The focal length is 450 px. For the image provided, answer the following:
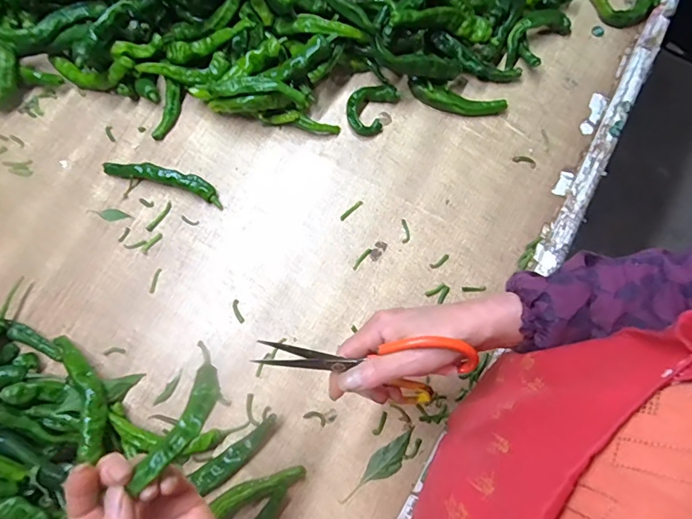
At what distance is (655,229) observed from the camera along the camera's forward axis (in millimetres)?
1402

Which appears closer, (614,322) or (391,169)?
(614,322)

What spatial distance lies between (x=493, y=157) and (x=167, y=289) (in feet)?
1.42

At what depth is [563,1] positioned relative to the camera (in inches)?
24.19

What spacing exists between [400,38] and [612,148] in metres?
0.29

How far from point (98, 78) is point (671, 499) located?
0.68m

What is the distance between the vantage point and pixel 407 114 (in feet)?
1.94

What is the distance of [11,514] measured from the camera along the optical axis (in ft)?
1.42

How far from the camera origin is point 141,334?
52.6 cm

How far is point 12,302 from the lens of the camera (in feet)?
1.74

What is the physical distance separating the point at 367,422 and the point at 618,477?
0.32 m

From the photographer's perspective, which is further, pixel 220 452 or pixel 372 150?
pixel 372 150

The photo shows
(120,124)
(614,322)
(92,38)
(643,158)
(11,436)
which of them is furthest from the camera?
(643,158)

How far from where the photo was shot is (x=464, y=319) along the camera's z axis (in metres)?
0.36

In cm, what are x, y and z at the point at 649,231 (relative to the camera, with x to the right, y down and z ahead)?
(93.8, -8.6, 140.2)

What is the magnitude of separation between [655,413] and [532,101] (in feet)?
1.58

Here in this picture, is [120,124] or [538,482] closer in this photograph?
[538,482]

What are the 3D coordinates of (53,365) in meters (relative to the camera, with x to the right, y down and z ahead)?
(-0.334, 0.121, 0.518)

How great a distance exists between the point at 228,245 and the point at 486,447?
0.36 meters

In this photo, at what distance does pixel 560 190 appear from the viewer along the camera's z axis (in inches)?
22.40

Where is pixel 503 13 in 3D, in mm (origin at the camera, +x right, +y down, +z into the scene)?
(200, -313, 576)

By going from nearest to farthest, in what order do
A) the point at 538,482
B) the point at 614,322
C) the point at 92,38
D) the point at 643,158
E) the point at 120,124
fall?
the point at 538,482
the point at 614,322
the point at 92,38
the point at 120,124
the point at 643,158

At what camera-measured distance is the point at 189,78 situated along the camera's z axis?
56.0 centimetres
